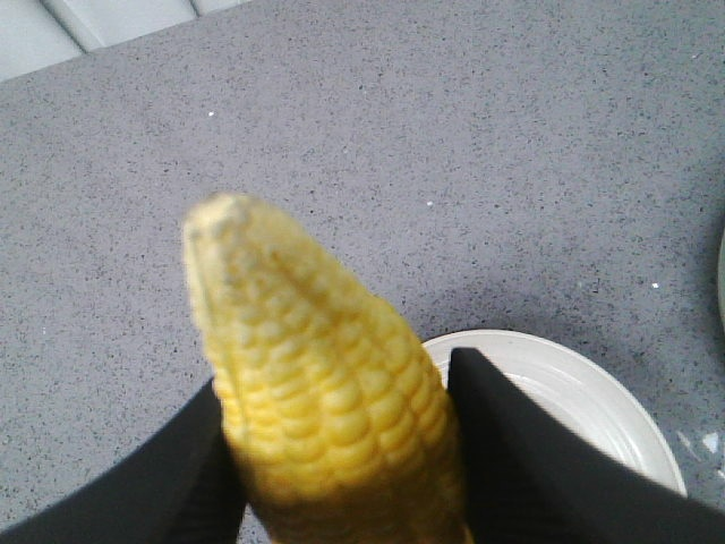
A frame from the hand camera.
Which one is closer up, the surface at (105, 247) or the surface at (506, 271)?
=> surface at (506, 271)
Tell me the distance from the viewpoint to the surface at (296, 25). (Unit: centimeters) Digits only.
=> 52.3
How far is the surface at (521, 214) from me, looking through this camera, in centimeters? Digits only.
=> 41.1
